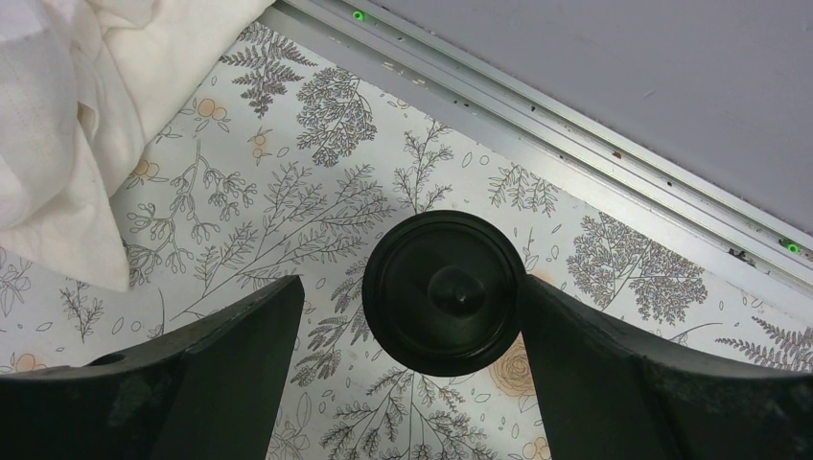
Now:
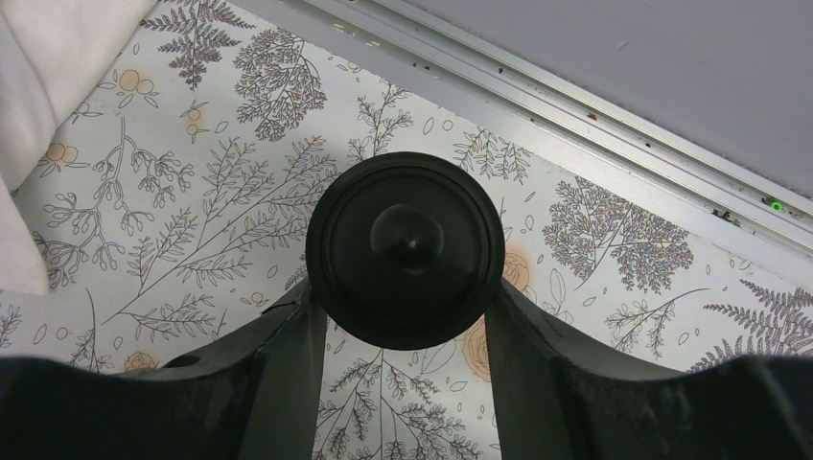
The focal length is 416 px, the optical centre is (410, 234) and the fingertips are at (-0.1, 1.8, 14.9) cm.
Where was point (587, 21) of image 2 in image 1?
[616, 70]
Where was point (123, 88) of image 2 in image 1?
[200, 114]
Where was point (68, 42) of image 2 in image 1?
[159, 74]
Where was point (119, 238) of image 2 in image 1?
[189, 245]
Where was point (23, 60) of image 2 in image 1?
[123, 90]
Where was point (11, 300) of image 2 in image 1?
[96, 294]
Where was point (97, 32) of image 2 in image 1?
[184, 66]
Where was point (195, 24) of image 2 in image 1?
[265, 61]
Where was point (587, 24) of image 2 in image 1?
[616, 73]
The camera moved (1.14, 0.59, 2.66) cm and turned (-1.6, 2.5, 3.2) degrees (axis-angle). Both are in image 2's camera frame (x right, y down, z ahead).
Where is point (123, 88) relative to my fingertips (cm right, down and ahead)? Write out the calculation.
In image 1: (200, 114)
Lens distortion: small
Without the rotation = (200, 114) rotated by (1.6, -2.5, -3.2) degrees = (168, 111)
Disparity in x = 168 - 123 = 45 px
Pixels from centre = 168 - 410 = -242 px
Depth = (focal length × move right - pixels from centre × move ahead) / disparity = (416 × 1.14 - (-242) × 2.66) / 45 = (474.24 - (-643.72)) / 45 = 1117.96 / 45 = 24.8 cm
Right of the camera ≈ -17.4 cm
Down from the camera ≈ -8.9 cm
Offset = (right, down, depth) - fingertips = (-17.4, -8.9, 24.8) - (-0.1, 1.8, 14.9) = (-17.3, -10.7, 9.9) cm
Would the fingertips close on that exact spot? no
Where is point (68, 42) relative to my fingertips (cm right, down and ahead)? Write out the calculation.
In image 1: (159, 74)
Lens distortion: small
Without the rotation = (159, 74) rotated by (1.6, -2.5, -3.2) degrees = (121, 71)
Disparity in x = 121 - 68 = 53 px
Pixels from centre = 121 - 410 = -289 px
Depth = (focal length × move right - pixels from centre × move ahead) / disparity = (416 × 1.14 - (-289) × 2.66) / 53 = (474.24 - (-768.74)) / 53 = 1242.98 / 53 = 23.5 cm
Right of the camera ≈ -19.6 cm
Down from the camera ≈ -11.0 cm
Offset = (right, down, depth) - fingertips = (-19.6, -11.0, 23.5) - (-0.1, 1.8, 14.9) = (-19.5, -12.8, 8.6) cm
Would the fingertips close on that exact spot? no
